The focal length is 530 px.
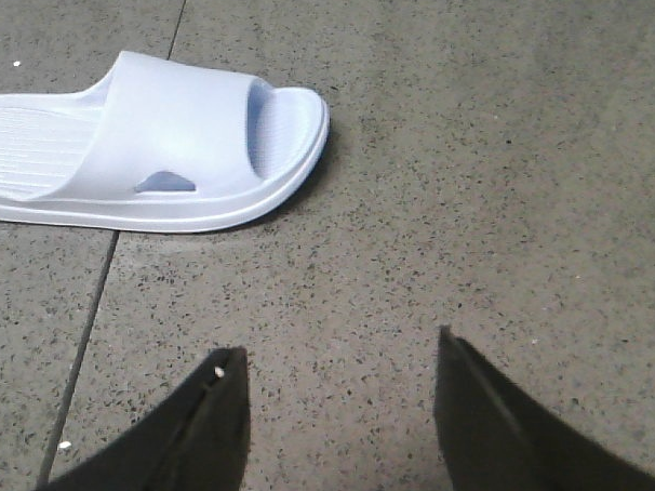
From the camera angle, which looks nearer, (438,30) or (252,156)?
(252,156)

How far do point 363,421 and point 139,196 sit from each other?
0.17m

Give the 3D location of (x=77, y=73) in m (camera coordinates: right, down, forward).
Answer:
(-0.183, -0.126, 0.392)

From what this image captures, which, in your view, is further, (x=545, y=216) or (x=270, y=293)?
(x=545, y=216)

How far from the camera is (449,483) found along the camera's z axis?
0.23 meters

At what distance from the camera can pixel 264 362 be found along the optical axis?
0.26m

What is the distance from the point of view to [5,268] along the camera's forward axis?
0.951 ft

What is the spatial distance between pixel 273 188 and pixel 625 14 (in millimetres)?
351

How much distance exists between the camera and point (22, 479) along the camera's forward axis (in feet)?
0.74

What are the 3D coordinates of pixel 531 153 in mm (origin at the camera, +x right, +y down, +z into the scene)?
(131, -60, 343)

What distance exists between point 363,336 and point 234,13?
310 mm

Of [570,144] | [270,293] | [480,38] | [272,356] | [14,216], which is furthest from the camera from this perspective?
[480,38]

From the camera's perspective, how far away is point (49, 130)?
0.32 meters

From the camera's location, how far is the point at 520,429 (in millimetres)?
78

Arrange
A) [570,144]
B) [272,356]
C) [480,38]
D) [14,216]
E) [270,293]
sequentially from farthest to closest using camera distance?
[480,38] > [570,144] > [14,216] > [270,293] > [272,356]

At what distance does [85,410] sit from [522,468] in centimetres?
22.5

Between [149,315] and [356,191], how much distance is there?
0.14 m

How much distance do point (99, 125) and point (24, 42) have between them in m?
0.21

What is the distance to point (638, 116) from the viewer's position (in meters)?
0.36

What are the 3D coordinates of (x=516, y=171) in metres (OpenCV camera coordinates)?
(0.118, -0.046, 0.334)

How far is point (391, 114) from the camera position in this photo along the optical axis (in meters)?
0.37

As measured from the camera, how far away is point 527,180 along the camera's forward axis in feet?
1.08

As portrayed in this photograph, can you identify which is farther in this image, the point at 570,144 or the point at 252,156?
the point at 570,144
